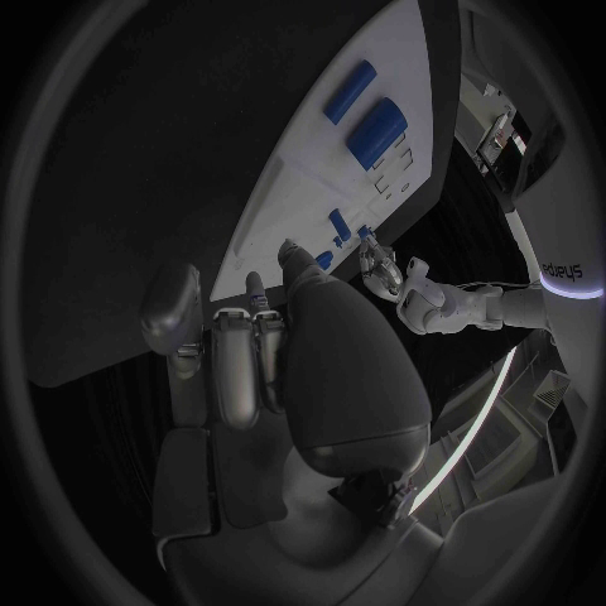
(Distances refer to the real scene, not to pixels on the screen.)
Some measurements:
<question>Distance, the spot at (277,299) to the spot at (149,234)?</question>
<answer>34.6 cm</answer>
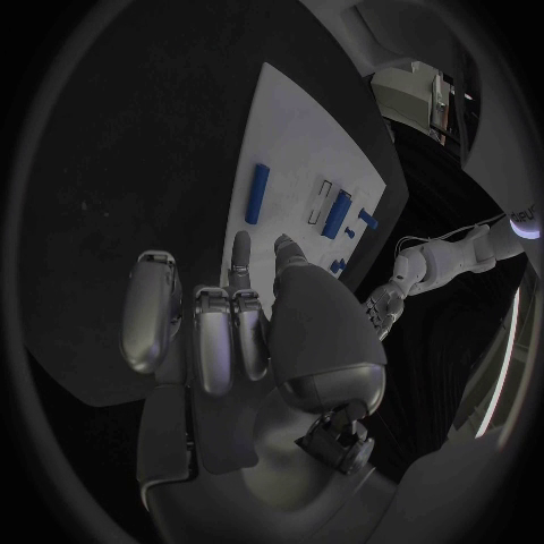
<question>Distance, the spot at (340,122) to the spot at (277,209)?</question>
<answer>13.2 cm</answer>
